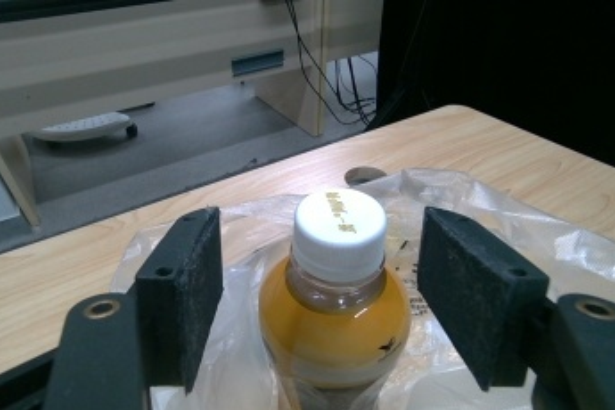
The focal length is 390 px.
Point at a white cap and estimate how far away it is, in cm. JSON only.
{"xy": [341, 221], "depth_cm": 12.1}
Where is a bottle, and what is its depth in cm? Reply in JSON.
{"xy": [334, 298], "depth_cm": 12.7}
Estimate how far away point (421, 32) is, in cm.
126.4
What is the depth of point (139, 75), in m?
1.249
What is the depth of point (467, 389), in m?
0.228
